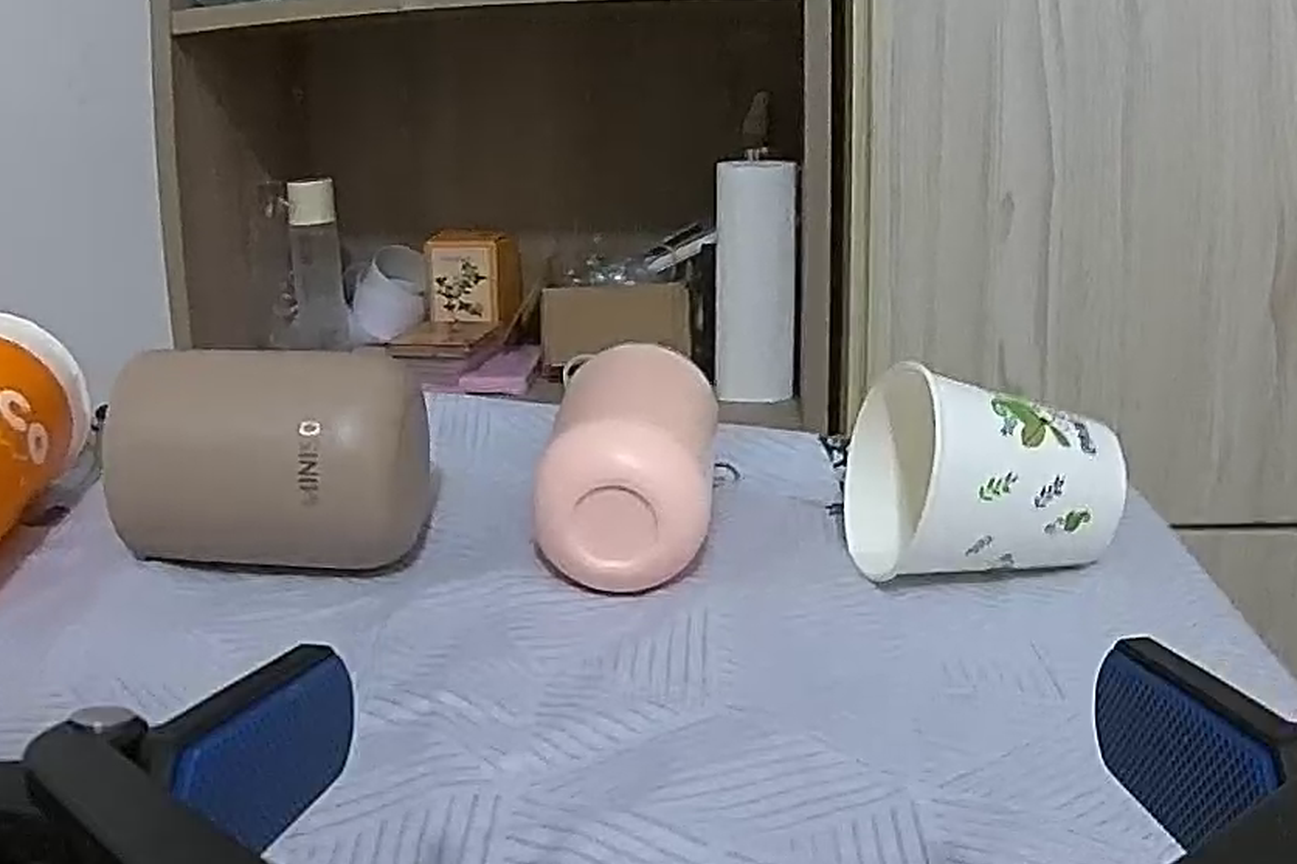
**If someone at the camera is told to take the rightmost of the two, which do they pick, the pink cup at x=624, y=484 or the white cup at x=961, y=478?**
the white cup

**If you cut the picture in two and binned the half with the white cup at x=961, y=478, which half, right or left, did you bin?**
right

